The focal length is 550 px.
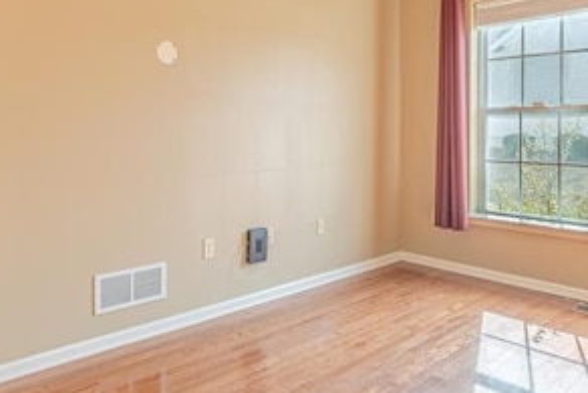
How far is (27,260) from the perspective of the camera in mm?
2532

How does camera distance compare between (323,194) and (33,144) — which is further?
(323,194)

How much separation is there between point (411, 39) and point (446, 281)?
1.98 metres

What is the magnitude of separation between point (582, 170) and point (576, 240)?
1.57 ft

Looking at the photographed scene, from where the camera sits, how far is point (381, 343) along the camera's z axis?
10.0 ft

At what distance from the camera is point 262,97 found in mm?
3560

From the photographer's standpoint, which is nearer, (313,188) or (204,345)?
(204,345)

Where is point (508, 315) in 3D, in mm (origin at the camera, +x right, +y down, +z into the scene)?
(1317, 723, 3517)

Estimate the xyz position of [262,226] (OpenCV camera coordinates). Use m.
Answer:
(-0.21, 0.19, 3.65)

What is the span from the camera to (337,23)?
4.09 m

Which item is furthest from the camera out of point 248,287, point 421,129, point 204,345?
point 421,129

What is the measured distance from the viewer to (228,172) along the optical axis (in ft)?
11.1

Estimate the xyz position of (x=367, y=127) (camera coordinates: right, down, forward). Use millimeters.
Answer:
(587, -566, 4458)

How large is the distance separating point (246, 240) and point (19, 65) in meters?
1.72

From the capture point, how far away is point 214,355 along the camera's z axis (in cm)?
285

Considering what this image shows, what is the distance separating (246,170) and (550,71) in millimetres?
2280

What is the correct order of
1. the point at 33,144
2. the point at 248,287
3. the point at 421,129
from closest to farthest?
the point at 33,144 < the point at 248,287 < the point at 421,129

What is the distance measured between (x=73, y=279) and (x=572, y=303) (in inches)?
123

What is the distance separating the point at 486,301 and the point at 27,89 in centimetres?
309

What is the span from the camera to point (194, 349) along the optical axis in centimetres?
291

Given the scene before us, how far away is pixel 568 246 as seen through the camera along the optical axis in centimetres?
387

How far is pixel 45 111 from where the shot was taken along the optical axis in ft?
8.28
